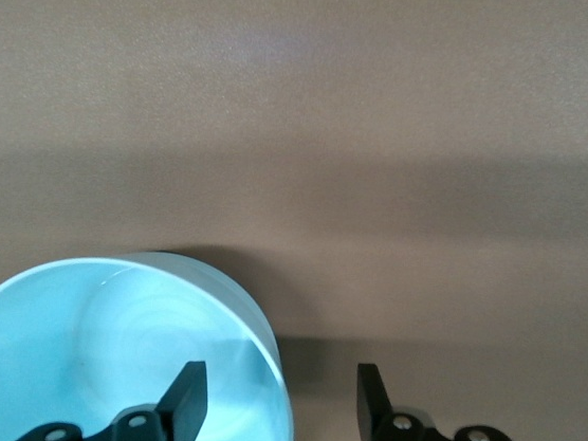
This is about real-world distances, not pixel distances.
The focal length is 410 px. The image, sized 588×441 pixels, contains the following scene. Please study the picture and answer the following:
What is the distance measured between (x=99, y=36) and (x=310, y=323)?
137 mm

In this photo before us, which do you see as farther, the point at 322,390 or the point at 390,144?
the point at 322,390

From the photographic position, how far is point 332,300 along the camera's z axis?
168 millimetres

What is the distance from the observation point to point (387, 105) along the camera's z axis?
15.0cm

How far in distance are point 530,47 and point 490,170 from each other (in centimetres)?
4.4

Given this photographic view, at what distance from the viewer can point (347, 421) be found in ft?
0.59

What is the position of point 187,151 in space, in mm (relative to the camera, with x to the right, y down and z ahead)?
(-41, -26, 161)

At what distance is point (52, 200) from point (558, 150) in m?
0.20

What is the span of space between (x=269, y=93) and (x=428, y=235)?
0.08m

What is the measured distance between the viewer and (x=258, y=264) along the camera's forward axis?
167 millimetres

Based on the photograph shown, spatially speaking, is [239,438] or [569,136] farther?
[239,438]

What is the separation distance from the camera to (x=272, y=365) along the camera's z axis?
12.6 cm

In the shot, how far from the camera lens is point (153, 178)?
164 millimetres

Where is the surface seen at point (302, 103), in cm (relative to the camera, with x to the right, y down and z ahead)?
(0.3, -4.3, 15.3)

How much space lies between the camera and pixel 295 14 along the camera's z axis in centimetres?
14.6

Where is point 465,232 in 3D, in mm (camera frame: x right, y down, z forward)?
(67, 5, 156)

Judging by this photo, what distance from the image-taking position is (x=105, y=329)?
0.18 meters

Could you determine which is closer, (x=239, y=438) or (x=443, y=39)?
(x=443, y=39)

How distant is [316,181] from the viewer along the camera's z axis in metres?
0.16

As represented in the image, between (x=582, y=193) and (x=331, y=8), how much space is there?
11.5cm

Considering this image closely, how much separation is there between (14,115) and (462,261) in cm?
18.6
